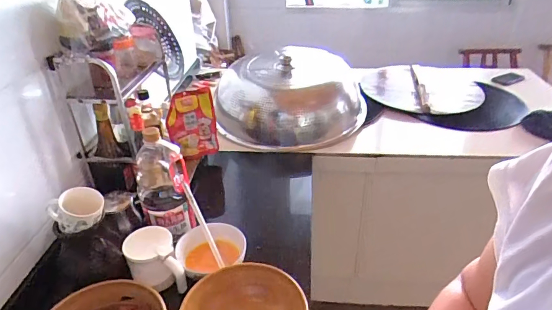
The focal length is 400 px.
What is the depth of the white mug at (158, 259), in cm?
82.9
